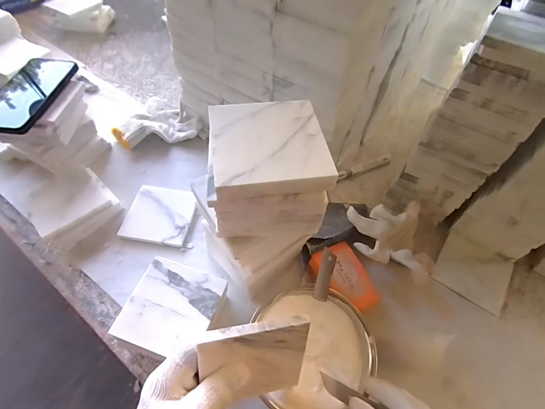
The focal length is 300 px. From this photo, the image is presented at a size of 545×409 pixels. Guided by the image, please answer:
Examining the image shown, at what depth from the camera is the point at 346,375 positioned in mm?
353

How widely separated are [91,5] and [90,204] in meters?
0.672

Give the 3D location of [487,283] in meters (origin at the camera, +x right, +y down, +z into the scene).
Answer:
(0.322, 0.118, 0.454)

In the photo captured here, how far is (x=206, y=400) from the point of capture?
0.250 metres

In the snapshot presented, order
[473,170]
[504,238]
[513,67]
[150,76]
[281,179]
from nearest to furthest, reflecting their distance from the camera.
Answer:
[281,179], [513,67], [473,170], [504,238], [150,76]

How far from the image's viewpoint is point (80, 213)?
449 mm

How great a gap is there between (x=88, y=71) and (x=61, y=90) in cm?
30.8

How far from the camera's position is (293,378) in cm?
30.8

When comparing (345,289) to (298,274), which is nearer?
(345,289)

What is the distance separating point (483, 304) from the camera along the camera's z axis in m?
0.440

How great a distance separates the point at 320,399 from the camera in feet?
1.112

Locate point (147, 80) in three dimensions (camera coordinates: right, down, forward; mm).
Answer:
(-302, -300, 734)

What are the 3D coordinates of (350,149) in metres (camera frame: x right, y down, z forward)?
(0.158, -0.111, 0.612)

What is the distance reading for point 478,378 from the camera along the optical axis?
1.264ft

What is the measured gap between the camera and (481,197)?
0.451 m

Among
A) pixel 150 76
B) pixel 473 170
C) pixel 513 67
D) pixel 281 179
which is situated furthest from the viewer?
pixel 150 76

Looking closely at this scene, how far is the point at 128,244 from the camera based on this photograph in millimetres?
467

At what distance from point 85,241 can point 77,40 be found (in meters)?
0.656

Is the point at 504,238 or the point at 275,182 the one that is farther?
the point at 504,238

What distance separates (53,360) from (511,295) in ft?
4.633

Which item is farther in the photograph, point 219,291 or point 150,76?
point 150,76

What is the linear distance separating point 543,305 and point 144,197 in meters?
0.645

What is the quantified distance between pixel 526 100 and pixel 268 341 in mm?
379
